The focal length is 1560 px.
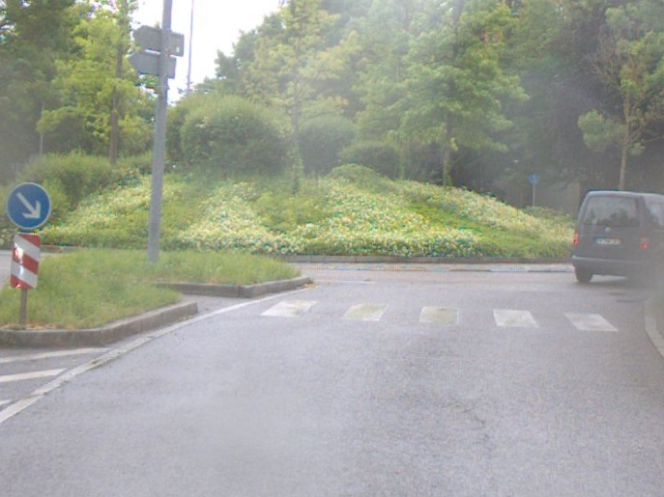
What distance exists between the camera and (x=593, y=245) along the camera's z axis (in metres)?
30.7

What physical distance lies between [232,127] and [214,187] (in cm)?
156

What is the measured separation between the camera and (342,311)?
70.4 feet

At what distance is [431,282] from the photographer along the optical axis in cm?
3012

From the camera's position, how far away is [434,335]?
59.7 feet

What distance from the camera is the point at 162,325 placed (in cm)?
1520

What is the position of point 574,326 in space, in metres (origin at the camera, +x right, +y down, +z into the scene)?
(3.14, 0.97, 20.22)

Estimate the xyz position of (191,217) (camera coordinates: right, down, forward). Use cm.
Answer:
(-340, -72, 3788)

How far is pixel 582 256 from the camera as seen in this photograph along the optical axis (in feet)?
102

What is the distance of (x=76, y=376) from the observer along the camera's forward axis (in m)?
13.1

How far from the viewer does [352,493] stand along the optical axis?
8.61 metres

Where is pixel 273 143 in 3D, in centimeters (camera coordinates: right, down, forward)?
(-155, -264, 4118)

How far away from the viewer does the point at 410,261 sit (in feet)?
116

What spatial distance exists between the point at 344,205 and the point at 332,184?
7.29 ft
